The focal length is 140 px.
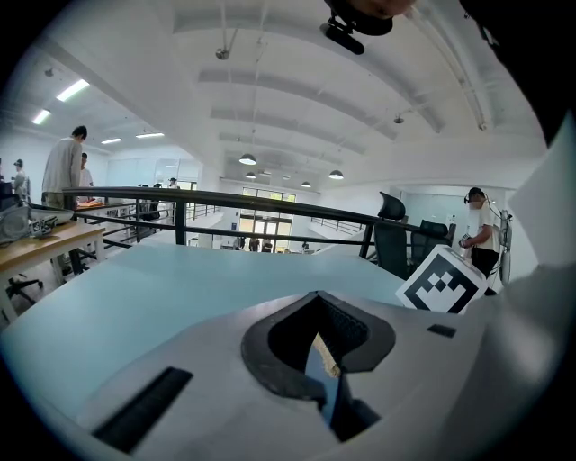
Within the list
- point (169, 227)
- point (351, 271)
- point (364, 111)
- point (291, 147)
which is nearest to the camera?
point (351, 271)

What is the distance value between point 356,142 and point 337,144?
715 mm

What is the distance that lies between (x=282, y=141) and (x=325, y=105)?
2345 mm

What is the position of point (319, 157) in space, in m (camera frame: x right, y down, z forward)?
(1.466, -2.911, 5.347)

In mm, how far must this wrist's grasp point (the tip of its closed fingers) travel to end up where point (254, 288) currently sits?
302

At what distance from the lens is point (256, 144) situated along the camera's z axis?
15.967 feet

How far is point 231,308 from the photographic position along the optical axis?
0.888 feet

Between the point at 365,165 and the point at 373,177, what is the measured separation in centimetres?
69.3

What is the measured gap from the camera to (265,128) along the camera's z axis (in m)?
4.027

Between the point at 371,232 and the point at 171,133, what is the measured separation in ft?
13.945

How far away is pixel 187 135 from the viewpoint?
2.873 m

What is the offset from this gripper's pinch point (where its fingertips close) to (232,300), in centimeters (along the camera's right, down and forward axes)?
(-13.8, 13.5, 19.0)

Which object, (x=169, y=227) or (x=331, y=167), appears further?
(x=331, y=167)

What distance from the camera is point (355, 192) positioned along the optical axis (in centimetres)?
499.1

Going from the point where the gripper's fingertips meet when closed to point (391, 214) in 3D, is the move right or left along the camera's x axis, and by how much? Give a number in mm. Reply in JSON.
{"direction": "right", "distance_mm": 750}

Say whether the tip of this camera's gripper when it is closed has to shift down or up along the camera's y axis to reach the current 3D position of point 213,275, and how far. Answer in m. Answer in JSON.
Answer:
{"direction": "down", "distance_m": 0.109}

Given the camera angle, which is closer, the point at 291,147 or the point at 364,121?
the point at 364,121

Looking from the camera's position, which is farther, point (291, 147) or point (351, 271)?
point (291, 147)

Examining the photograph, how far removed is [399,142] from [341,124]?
1971 mm

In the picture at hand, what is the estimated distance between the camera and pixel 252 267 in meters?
0.492

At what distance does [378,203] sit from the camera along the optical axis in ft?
13.263

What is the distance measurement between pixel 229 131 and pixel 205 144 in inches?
38.98

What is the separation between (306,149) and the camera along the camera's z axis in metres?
5.081

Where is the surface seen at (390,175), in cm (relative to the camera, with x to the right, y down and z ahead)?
(335.9, -159.1, 352.8)

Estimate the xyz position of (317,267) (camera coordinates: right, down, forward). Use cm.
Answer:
(14.3, 19.0, 57.2)

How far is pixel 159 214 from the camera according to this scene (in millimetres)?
2551

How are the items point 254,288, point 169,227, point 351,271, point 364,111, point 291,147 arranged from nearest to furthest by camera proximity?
point 254,288, point 351,271, point 169,227, point 364,111, point 291,147
